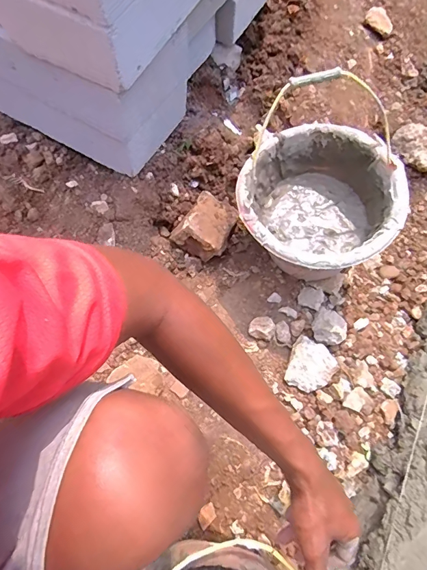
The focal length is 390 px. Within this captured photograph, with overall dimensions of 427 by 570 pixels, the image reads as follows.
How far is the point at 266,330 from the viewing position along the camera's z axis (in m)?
0.751

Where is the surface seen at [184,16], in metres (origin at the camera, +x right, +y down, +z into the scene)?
(-0.045, -0.412, 0.603)

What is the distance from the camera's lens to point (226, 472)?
26.60 inches

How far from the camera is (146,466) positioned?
0.756 ft

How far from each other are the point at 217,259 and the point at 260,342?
200mm

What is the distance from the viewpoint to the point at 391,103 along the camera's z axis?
38.62 inches

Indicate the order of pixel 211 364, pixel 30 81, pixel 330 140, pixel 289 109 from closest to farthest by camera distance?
pixel 211 364 → pixel 30 81 → pixel 330 140 → pixel 289 109

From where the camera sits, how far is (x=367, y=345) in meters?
0.755

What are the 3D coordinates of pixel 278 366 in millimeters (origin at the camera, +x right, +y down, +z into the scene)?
(123, 155, 747)

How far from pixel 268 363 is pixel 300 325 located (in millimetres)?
99

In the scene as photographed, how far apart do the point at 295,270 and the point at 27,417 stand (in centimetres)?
62.7

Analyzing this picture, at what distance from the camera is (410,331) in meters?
0.792

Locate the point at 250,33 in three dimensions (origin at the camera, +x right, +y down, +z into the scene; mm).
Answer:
(86, -577, 904)

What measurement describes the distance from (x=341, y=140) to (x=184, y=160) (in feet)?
0.994

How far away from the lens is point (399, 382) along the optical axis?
2.468ft

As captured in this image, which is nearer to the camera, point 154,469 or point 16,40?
point 154,469

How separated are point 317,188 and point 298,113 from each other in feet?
0.880

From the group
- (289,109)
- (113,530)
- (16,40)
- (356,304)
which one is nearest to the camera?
(113,530)

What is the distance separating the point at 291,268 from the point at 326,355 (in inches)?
7.76

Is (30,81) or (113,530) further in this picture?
(30,81)

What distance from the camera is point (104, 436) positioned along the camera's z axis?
23.5 cm

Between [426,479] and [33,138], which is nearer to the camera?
[426,479]

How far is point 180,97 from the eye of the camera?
2.463ft
